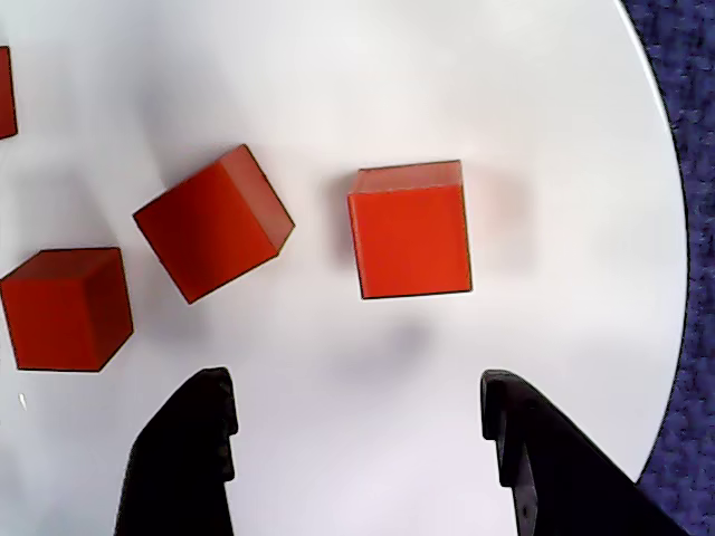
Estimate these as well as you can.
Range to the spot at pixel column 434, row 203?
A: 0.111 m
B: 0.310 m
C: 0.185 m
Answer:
A
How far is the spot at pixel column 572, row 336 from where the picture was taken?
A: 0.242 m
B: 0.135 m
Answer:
B
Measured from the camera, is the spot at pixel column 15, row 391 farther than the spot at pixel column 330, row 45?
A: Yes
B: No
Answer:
A
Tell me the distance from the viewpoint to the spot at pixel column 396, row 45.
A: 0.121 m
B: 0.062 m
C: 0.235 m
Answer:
A
